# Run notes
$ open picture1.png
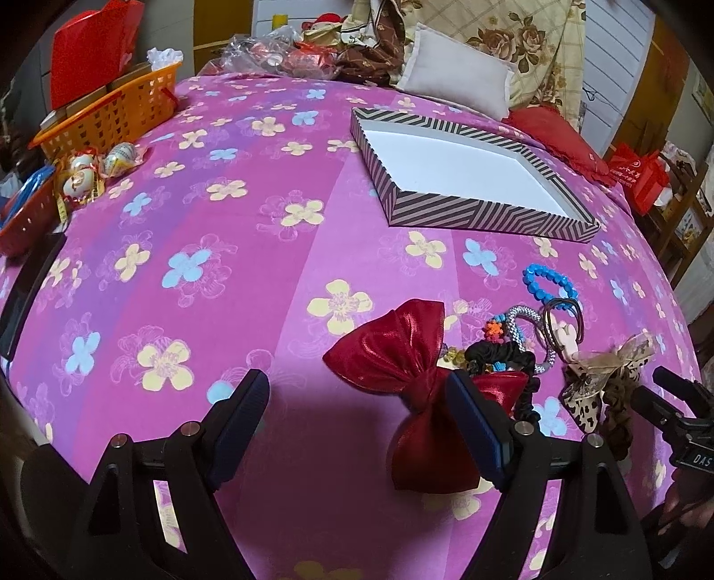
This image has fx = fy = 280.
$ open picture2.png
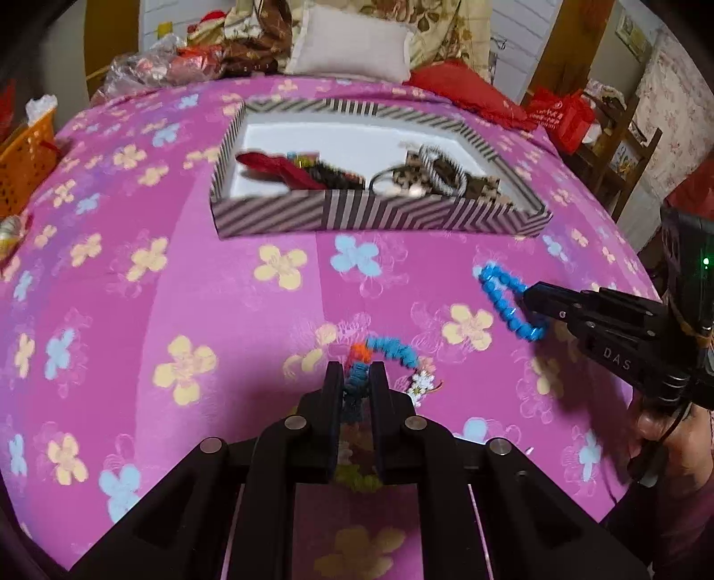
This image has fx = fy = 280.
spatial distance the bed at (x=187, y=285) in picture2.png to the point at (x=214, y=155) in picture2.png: 7.0 inches
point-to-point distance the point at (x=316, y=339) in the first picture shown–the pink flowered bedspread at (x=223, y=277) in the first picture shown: 3.2 inches
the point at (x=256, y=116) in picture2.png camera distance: 11.0 inches
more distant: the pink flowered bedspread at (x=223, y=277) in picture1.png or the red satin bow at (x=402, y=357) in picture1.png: the pink flowered bedspread
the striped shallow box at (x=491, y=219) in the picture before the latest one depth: 9.1 inches
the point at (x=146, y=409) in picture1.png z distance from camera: 4.5 inches
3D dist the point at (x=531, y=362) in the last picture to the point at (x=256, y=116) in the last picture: 15.6 inches
